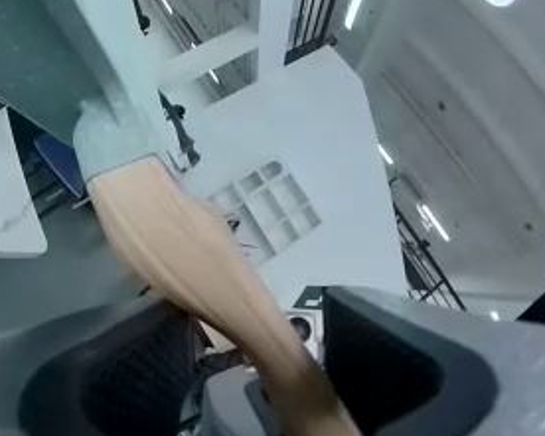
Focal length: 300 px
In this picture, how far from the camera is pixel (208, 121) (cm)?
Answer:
Along the camera's viewing axis, pixel (208, 121) is 369.0 cm out.
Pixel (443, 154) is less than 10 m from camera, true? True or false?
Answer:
True.
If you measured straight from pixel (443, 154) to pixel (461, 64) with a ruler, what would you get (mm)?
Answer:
As the crow flies, pixel (443, 154) to pixel (461, 64) is 2153 mm.
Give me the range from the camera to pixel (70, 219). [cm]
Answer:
The depth of pixel (70, 219) is 209.7 cm.
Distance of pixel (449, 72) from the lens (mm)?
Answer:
From where the picture was taken, pixel (449, 72) is about 4565 mm away.
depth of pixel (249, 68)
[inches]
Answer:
The depth of pixel (249, 68) is 145.2 in.
